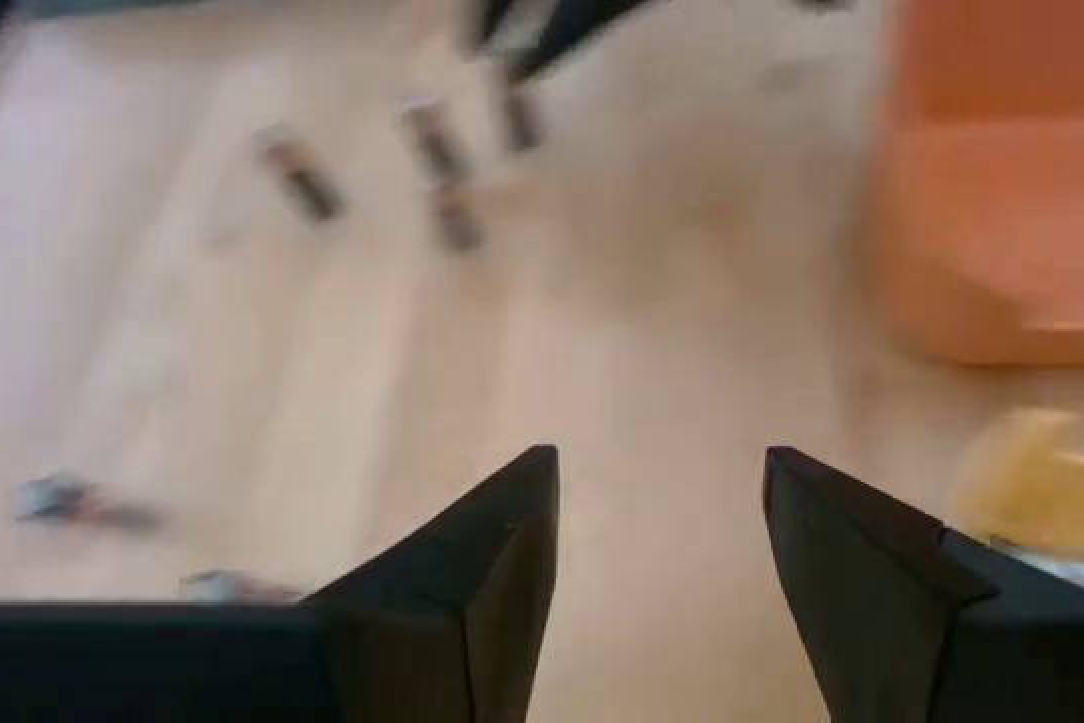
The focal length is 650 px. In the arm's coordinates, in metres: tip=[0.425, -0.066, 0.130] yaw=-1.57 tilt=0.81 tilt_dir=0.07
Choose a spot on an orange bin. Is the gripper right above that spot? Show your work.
Orange bin: pixel (1060, 191)
Going straight down, the gripper lands at: (668, 591)
Error right in the picture ≈ 0.177 m
Error up in the picture ≈ 0.161 m
Picture right, in the arm's axes = (cos(yaw), sin(yaw)) = (cos(-1.57), sin(-1.57)) = (0.001, -1.000)
Picture up, in the arm's axes = (-sin(yaw), cos(yaw)) = (1.000, 0.001)
Move = error right × picture right + error up × picture up = 0.177 × (0.001, -1.000) + 0.161 × (1.000, 0.001) = (0.161, -0.177) m
Target = tip + move = (0.425, -0.066) + (0.161, -0.177) = (0.586, -0.243) m
Distance to move = √(0.161² + (-0.177)²) = 0.239 m
Lined up (within 0.02 m)? 0.239 ≥ 0.02, so no
